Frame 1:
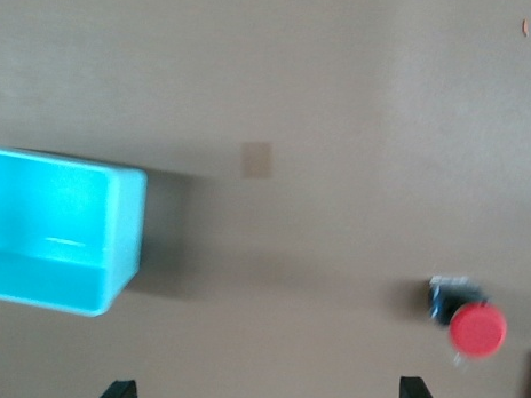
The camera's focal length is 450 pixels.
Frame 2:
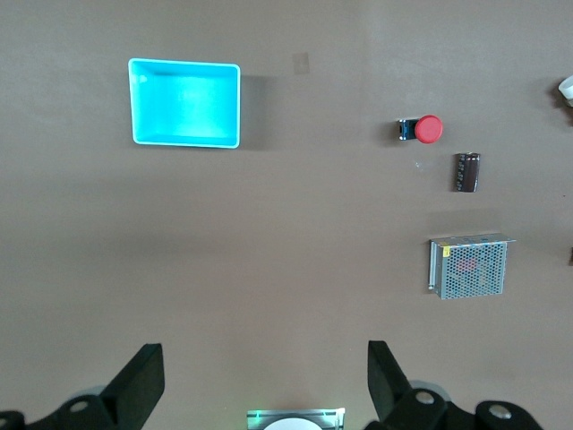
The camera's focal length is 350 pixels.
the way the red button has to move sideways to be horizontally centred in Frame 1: left.
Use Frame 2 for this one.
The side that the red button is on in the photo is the right.
